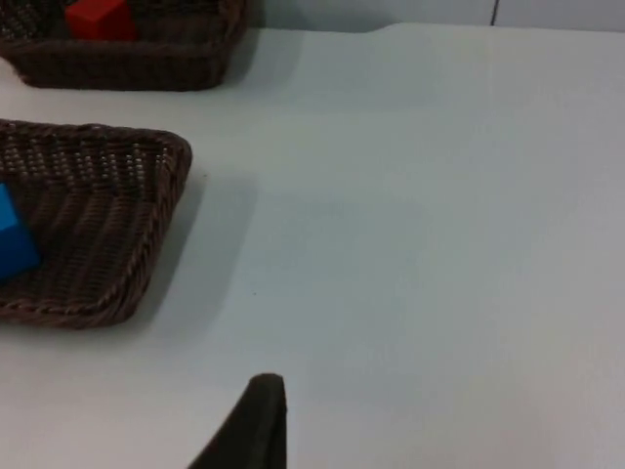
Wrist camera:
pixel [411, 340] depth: 44.5 centimeters
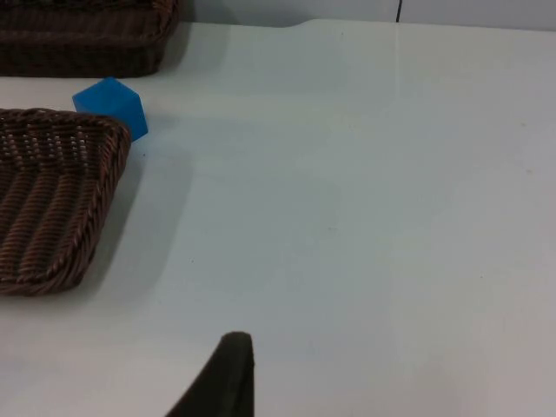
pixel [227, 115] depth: 60.3 centimeters
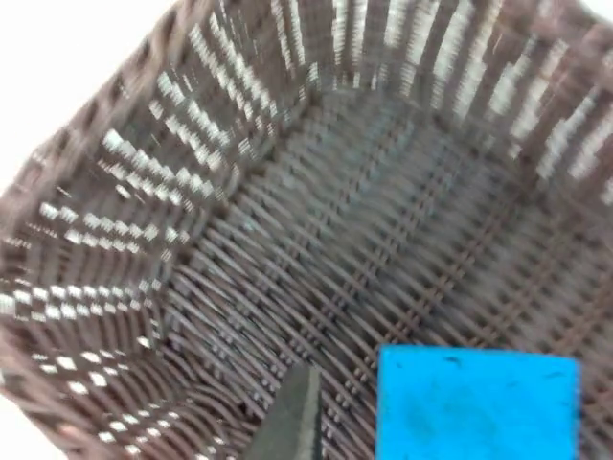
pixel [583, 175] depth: 19.3 centimeters
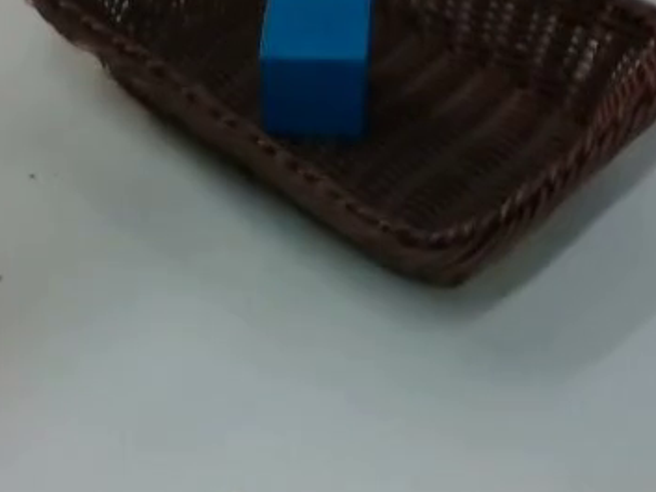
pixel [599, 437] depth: 45.5 centimeters
